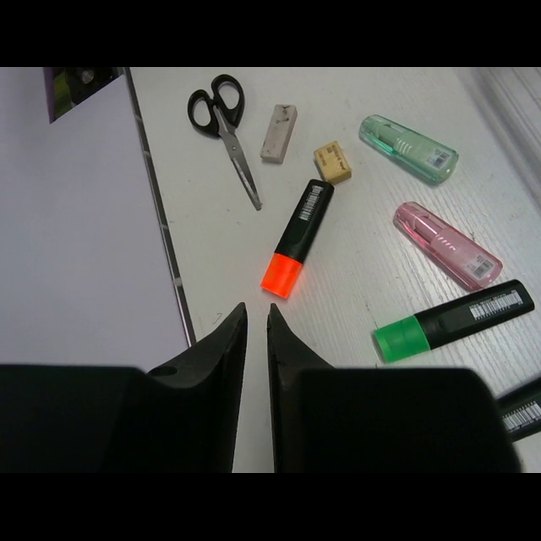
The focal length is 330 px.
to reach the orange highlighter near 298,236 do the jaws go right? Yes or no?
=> Yes.
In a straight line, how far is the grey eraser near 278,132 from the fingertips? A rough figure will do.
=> 219 mm.
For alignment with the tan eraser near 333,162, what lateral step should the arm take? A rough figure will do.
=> Right by 59 mm.
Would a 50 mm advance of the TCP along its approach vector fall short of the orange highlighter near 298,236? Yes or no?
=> Yes.
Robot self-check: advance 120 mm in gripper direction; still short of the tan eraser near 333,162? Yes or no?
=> Yes.
